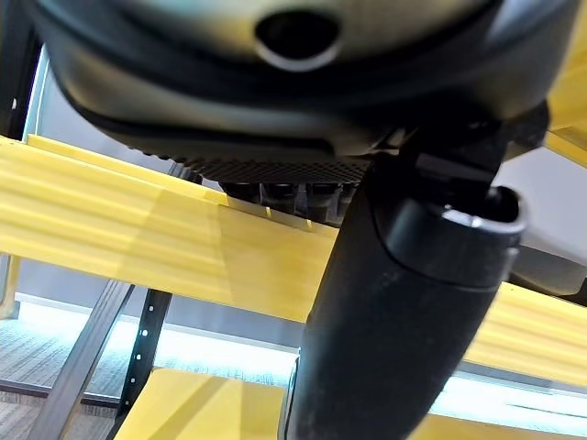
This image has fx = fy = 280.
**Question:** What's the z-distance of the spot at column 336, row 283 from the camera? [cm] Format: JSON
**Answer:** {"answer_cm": 7.9}

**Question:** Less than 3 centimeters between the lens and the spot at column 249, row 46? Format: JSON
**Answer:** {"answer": false}

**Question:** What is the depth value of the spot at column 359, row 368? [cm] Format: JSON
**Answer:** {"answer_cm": 7.5}

